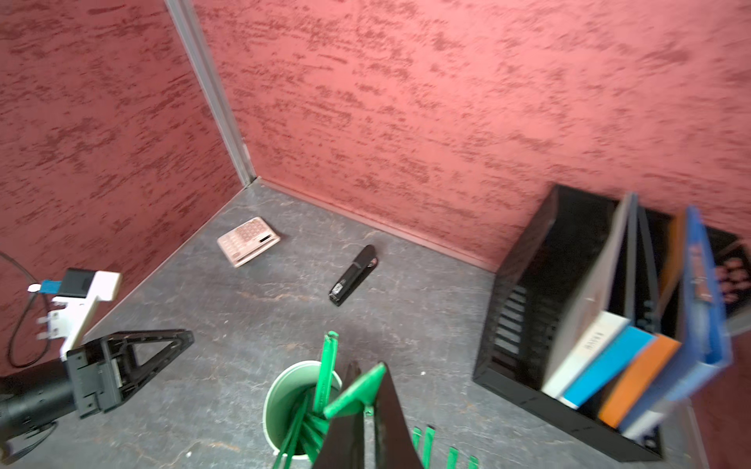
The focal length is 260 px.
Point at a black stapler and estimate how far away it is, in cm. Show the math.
Pixel: (363, 264)
Endpoints: (332, 301), (375, 250)
Apparent size = √((375 − 332)² + (301 − 250)²) = 67 px
True size ≈ 14.6 cm
Distance from the camera = focal length × true size / apparent size = 260 × 14.6 / 67 = 56.7 cm
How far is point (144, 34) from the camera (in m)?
0.527
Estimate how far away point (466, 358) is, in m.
0.535
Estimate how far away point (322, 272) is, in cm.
65.2
